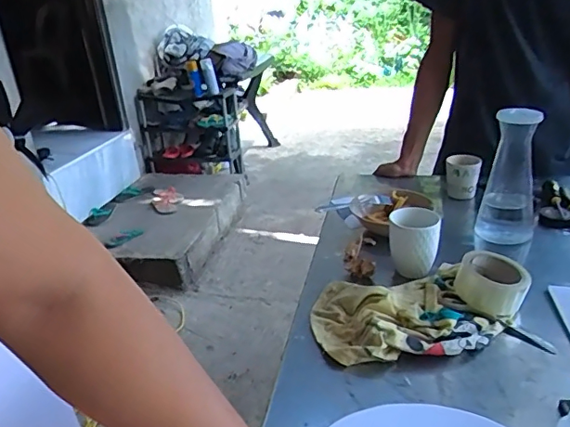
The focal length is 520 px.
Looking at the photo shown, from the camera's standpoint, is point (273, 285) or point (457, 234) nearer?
point (457, 234)

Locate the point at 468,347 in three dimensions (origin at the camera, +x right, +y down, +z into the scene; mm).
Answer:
(251, 184, 707)

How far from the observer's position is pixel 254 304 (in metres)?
2.20

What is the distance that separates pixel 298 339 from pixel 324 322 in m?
0.05

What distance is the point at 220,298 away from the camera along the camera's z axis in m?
2.26

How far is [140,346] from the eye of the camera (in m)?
0.35

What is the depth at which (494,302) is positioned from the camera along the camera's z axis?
0.77 meters

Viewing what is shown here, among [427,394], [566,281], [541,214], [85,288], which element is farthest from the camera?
[541,214]

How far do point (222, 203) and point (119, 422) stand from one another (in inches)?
96.57

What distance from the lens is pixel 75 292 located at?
0.32 meters

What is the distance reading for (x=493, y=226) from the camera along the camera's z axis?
103.3 cm

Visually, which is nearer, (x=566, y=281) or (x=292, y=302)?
(x=566, y=281)

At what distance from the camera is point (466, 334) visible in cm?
71.0

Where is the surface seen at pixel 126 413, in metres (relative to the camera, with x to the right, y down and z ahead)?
(-0.111, 0.140, 0.362)

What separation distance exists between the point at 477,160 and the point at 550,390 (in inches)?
24.71

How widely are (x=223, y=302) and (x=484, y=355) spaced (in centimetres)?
163.6

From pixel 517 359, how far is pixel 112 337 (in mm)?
571

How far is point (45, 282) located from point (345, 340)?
1.714 feet

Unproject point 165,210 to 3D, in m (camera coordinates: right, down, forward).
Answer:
(-0.647, -0.018, 2.800)

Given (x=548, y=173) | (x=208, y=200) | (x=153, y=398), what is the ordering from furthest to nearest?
(x=208, y=200)
(x=548, y=173)
(x=153, y=398)

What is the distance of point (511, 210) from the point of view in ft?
3.34

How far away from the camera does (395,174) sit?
1.32 meters

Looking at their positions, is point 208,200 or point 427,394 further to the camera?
point 208,200
